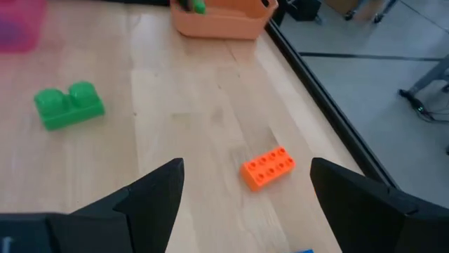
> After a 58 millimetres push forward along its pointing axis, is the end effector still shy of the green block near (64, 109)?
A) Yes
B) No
A
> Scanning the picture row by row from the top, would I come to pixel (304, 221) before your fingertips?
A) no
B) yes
A
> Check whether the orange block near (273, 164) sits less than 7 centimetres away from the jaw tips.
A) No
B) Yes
A
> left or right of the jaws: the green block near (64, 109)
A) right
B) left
B
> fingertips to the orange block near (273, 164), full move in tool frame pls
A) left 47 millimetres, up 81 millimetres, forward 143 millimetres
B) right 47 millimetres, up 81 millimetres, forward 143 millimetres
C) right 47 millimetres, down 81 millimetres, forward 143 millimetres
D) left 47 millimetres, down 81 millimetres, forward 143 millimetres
C
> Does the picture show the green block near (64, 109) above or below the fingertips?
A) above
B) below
A
